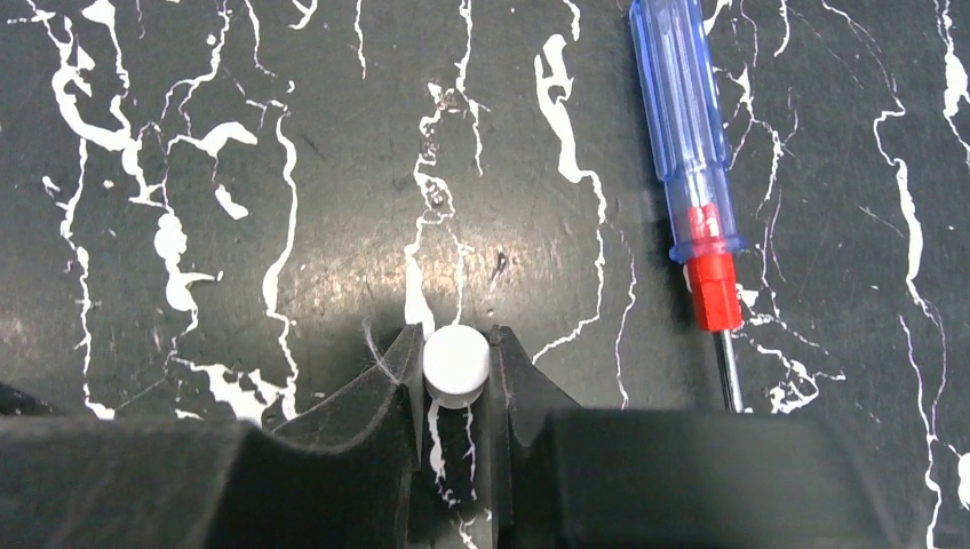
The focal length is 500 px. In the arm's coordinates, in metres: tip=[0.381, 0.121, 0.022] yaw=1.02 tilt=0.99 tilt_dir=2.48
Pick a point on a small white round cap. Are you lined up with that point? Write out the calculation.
Small white round cap: pixel (455, 345)
Spot straight below the gripper: (459, 338)
Error right in the picture ≈ -0.003 m
Error up in the picture ≈ -0.002 m
Picture right, in the arm's axes = (cos(yaw), sin(yaw)) = (cos(1.02), sin(1.02)) = (0.523, 0.852)
Picture up, in the arm's axes = (-sin(yaw), cos(yaw)) = (-0.852, 0.523)
Move = error right × picture right + error up × picture up = -0.003 × (0.523, 0.852) + (-0.002) × (-0.852, 0.523) = (0.000, -0.004) m
Goal = tip + move = (0.381, 0.121) + (0.000, -0.004) = (0.381, 0.117) m
Length of the move = √(0.000² + (-0.004)²) = 0.004 m
Lined up (within 0.02 m)? 0.004 < 0.02, so yes
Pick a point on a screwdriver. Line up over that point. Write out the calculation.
Screwdriver: pixel (678, 86)
Spot straight below the gripper: (459, 338)
Error right in the picture ≈ 0.073 m
Error up in the picture ≈ 0.082 m
Picture right, in the arm's axes = (cos(yaw), sin(yaw)) = (cos(1.02), sin(1.02)) = (0.523, 0.852)
Picture up, in the arm's axes = (-sin(yaw), cos(yaw)) = (-0.852, 0.523)
Move = error right × picture right + error up × picture up = 0.073 × (0.523, 0.852) + 0.082 × (-0.852, 0.523) = (-0.032, 0.105) m
Goal = tip + move = (0.381, 0.121) + (-0.032, 0.105) = (0.349, 0.226) m
Length of the move = √((-0.032)² + 0.105²) = 0.110 m
Already lined up (within 0.02 m)? 0.110 ≥ 0.02, so no
